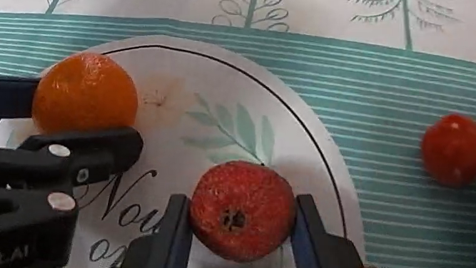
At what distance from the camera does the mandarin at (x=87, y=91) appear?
13.8 cm.
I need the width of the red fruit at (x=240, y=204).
Best guess: 3.1 cm.
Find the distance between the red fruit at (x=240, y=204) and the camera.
Close to 10.6 cm.
